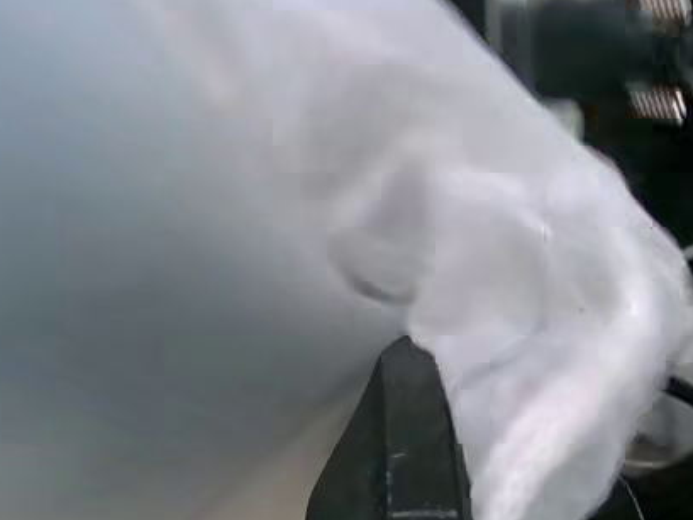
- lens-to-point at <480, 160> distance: 8.7 cm.
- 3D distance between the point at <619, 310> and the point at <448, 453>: 2.5 cm.
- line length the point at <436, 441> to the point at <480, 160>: 3.9 cm.
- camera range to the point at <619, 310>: 7.1 cm.
